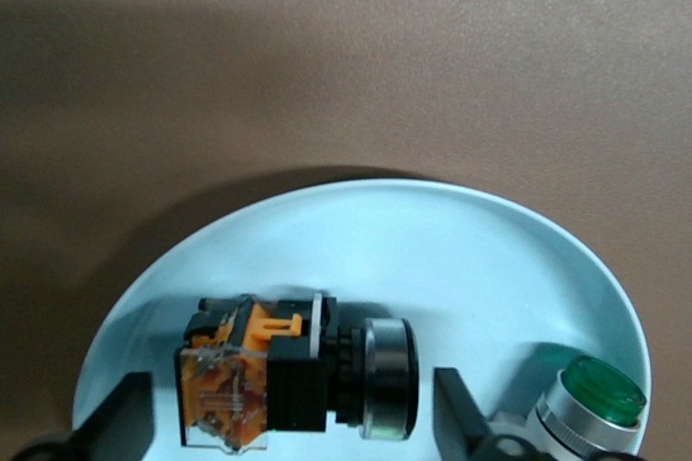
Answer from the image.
If I want a cropped picture showing the green-capped button at column 595, row 393 without the orange switch at column 297, row 375, should I cut from the right or left side? Left
If you stuck a marker halfway between the green-capped button at column 595, row 393 and the orange switch at column 297, row 375, which side of the marker would the orange switch at column 297, row 375 be on, left or right? Left
Suppose you trimmed away the left half of the picture. Would most of the light blue plate at column 473, row 267 remain? Yes
